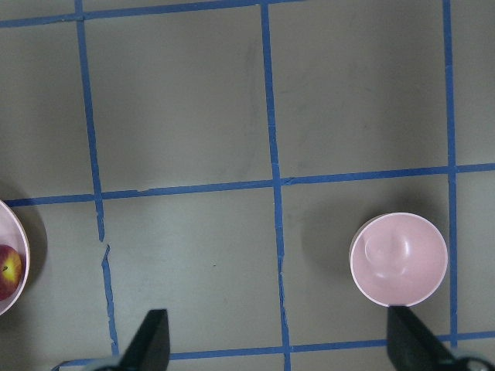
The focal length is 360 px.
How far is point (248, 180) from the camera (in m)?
0.486
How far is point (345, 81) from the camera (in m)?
0.473
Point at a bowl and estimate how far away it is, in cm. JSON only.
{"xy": [397, 255], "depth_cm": 48.8}
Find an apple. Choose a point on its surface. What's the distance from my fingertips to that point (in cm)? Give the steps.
Where the fingertips would meet: at (275, 315), depth ≈ 16.0 cm
Apple: at (11, 264), depth ≈ 46.7 cm
Ahead = object depth - fingertip depth = 46.7 - 16.0 = 30.7 cm
Right of the fingertips ≈ -32.3 cm
Down from the fingertips ≈ 4.4 cm
Straight-line distance = sqrt(ahead^2 + right^2 + down^2) = sqrt(30.7^2 + (-32.3)^2 + 4.4^2) = 44.8 cm
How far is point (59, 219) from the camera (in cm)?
49.4
